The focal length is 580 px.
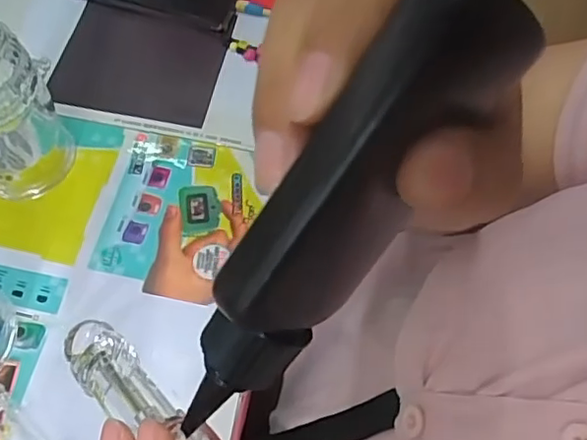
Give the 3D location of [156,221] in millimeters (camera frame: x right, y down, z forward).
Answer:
(-108, 2, 449)

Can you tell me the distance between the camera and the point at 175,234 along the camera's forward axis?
1.461ft

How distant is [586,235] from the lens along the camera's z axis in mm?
255

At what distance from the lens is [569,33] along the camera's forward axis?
1.760 feet

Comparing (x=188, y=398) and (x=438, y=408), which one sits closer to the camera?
(x=438, y=408)

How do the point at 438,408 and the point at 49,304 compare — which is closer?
the point at 438,408

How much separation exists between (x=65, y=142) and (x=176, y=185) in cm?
10.3

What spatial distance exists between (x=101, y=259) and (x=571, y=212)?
1.021 feet

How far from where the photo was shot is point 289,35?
13.1 centimetres

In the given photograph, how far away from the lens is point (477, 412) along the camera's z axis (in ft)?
0.831

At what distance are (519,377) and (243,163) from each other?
0.961ft

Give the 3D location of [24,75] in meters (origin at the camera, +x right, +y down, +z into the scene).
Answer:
(-0.182, -0.098, 0.380)

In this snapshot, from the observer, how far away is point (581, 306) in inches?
9.52

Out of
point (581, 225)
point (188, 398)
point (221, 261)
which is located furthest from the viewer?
point (221, 261)

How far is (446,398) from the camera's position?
0.267 m

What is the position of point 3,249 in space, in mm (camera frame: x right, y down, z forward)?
(-221, 23, 427)

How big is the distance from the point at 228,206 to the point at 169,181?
54 millimetres

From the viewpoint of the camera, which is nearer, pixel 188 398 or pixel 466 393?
pixel 466 393

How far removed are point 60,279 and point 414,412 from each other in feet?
0.893

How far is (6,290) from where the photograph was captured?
0.412m

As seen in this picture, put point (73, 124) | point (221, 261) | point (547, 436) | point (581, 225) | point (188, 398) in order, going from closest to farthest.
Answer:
point (547, 436) < point (581, 225) < point (188, 398) < point (221, 261) < point (73, 124)

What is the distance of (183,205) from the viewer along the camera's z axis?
46.0 cm

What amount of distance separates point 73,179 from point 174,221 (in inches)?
3.69
